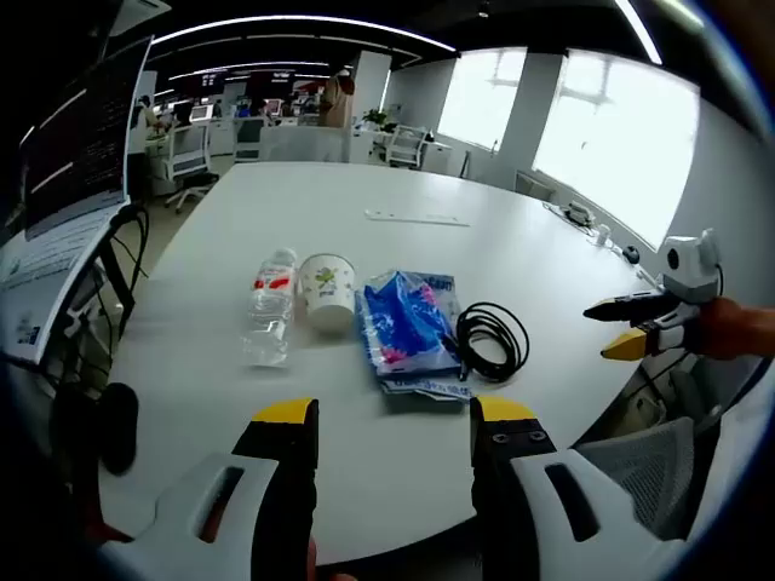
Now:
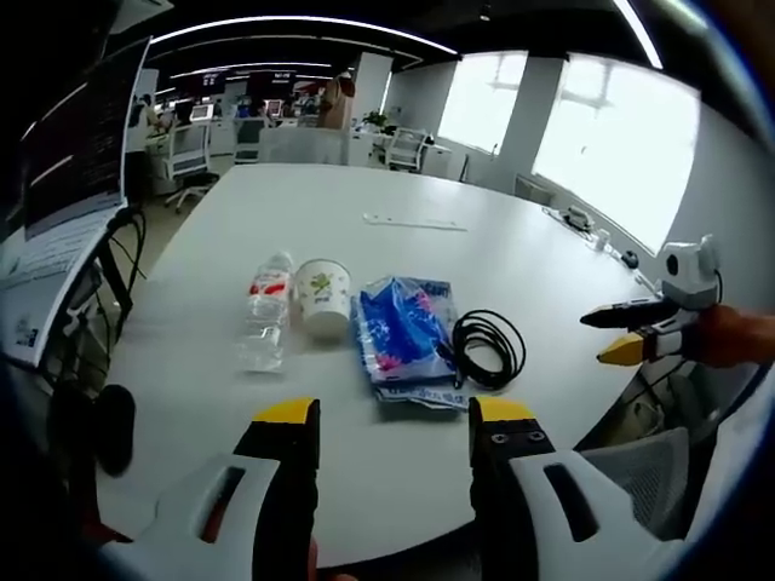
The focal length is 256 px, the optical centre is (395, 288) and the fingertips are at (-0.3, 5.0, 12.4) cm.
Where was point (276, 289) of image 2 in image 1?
[281, 283]
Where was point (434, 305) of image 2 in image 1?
[437, 299]
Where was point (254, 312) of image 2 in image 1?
[259, 307]
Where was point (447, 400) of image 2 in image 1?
[452, 391]
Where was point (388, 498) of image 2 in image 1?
[392, 491]
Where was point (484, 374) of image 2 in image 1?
[489, 366]
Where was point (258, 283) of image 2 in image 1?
[263, 278]
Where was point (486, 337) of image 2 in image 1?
[489, 329]
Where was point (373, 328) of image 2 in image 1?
[378, 322]
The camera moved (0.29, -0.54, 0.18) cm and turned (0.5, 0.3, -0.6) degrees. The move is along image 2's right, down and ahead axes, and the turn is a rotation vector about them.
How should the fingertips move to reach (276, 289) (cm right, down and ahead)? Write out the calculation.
Match in image 1: (281, 283)
Lens distortion: small
With the camera's turn undone = (281, 283) rotated by (-0.5, -0.3, 0.6) degrees = (279, 284)
Parallax in y = 284 − 289 = -5 px, too small to triangulate
Depth by eye ≈ 26.4 cm
Right of the camera ≈ -13.2 cm
Down from the camera ≈ 0.1 cm
From the fingertips = (right, down, depth) − fingertips = (-13.2, 0.1, 26.4) − (-0.3, 5.0, 12.4) = (-12.9, -4.9, 14.0) cm
Between the fingers? no
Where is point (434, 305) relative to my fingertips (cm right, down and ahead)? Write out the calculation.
Match in image 1: (437, 299)
Lens distortion: small
With the camera's turn undone = (437, 299) rotated by (-0.5, -0.3, 0.6) degrees = (436, 302)
Parallax in y = 302 − 305 = -3 px, too small to triangulate
Depth by eye ≈ 37.0 cm
Right of the camera = (x − centre x) × depth / focal length = (434 − 395) × 37.0 / 256 = 5.6 cm
Down from the camera = (y − centre y) × depth / focal length = (305 − 288) × 37.0 / 256 = 2.5 cm
From the fingertips = (right, down, depth) − fingertips = (5.6, 2.5, 37.0) − (-0.3, 5.0, 12.4) = (5.9, -2.5, 24.6) cm
Between the fingers? no
